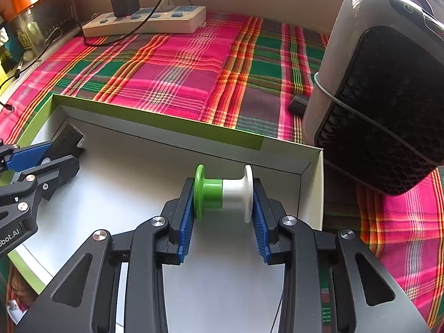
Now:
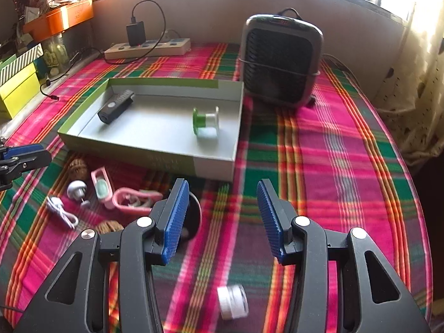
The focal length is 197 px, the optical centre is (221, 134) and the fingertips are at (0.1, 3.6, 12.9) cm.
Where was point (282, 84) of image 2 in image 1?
[386, 160]
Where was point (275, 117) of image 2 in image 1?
[358, 215]
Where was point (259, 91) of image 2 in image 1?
[337, 158]
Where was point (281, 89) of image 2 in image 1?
[380, 167]
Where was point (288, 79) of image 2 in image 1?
[401, 158]
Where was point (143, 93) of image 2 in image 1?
[107, 125]
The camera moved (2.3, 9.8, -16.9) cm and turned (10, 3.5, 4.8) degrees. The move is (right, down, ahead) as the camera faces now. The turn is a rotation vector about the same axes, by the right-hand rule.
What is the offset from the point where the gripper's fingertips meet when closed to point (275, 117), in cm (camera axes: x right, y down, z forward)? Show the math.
Match in image 1: (358, 215)
Lens distortion: too large to triangulate
Estimated depth ≈ 27.2 cm
Right of the camera ≈ 7.8 cm
Down from the camera ≈ -2.4 cm
From the fingertips = (right, down, depth) - fingertips = (7.8, -2.4, 27.2) - (0.1, 3.6, 12.9) = (7.7, -6.0, 14.3) cm
Between the fingers? no
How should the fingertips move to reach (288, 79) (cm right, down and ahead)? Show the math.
Match in image 1: (401, 158)
Lens distortion: too large to triangulate
Estimated depth ≈ 25.4 cm
Right of the camera ≈ 9.3 cm
Down from the camera ≈ -7.6 cm
From the fingertips = (right, down, depth) - fingertips = (9.3, -7.6, 25.4) - (0.1, 3.6, 12.9) = (9.2, -11.2, 12.5) cm
Between the fingers? no
